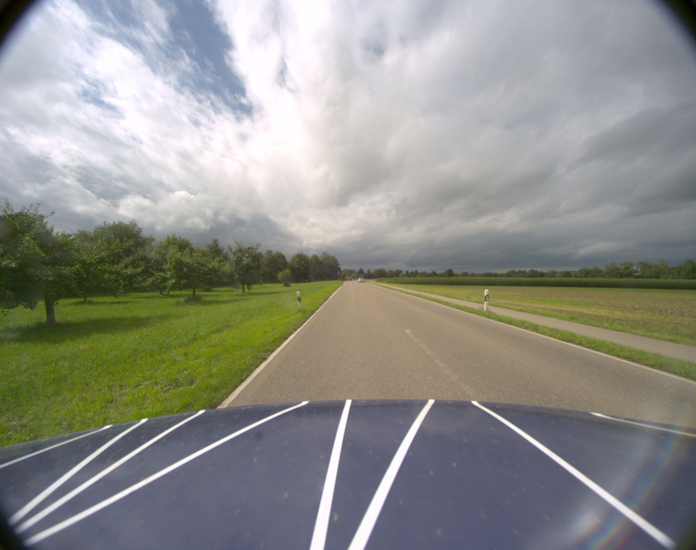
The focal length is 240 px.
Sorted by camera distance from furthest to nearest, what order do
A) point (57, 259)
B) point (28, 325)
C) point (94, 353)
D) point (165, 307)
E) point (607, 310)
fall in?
point (607, 310)
point (165, 307)
point (28, 325)
point (57, 259)
point (94, 353)

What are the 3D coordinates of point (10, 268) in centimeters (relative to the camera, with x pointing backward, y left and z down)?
(-857, 1187, -33)

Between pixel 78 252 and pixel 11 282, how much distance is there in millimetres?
2854

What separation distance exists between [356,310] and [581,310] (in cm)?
1772

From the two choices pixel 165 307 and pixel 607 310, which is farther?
pixel 607 310

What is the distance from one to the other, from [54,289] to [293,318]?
28.9 ft

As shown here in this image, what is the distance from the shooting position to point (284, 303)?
16.4 metres

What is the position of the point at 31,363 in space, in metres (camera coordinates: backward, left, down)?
(-5.69, 7.40, 2.00)

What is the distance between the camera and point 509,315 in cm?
1360

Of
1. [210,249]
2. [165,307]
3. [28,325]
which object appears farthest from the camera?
[210,249]

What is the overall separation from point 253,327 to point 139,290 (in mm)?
40683

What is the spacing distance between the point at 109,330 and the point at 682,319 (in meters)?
31.6

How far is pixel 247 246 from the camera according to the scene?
103 feet

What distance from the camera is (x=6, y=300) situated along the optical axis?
8.06m

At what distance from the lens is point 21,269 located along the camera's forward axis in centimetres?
904

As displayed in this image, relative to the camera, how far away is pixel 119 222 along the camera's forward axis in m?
41.3

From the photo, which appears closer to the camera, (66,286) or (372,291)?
(66,286)

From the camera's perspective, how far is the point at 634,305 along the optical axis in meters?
24.8

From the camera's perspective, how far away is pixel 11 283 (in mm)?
8436

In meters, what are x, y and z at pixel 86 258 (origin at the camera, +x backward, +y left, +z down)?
(-11.57, 12.46, -0.91)

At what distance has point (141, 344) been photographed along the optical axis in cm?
672

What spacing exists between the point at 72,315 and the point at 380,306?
1955 cm

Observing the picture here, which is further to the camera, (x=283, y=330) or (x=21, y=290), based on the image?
(x=21, y=290)
